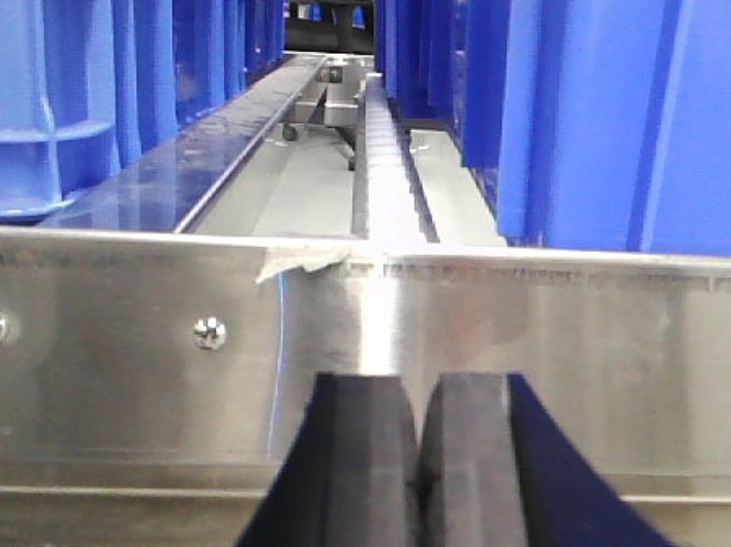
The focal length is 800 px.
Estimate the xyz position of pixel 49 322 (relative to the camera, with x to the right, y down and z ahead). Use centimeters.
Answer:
(-8.6, 1.3, 23.3)

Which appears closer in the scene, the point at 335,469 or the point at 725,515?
the point at 335,469

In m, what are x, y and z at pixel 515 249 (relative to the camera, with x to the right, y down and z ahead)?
(0.044, -0.007, 0.239)

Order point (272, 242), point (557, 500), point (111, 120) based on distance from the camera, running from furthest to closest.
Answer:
point (111, 120) > point (272, 242) > point (557, 500)

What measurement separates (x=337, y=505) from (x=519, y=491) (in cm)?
2.0

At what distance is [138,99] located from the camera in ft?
1.170

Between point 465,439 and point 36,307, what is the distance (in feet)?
0.562

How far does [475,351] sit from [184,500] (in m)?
0.094

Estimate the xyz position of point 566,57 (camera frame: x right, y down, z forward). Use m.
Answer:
(0.055, -0.059, 0.217)

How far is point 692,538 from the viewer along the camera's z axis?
0.245 m

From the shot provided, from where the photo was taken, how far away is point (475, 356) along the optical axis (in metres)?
0.235

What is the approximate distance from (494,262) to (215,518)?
0.361ft

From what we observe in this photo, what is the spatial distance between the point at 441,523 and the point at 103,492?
182 millimetres

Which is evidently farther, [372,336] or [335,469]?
[372,336]

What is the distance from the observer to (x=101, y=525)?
247mm

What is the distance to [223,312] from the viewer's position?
0.750 feet

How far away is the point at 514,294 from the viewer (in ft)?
0.779

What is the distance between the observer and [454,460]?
93 mm

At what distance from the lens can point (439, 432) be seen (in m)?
0.098

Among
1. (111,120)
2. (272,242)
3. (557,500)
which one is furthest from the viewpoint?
(111,120)

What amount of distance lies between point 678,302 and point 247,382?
0.128 metres

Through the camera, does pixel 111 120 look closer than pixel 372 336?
No

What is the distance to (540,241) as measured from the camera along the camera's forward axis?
226 mm
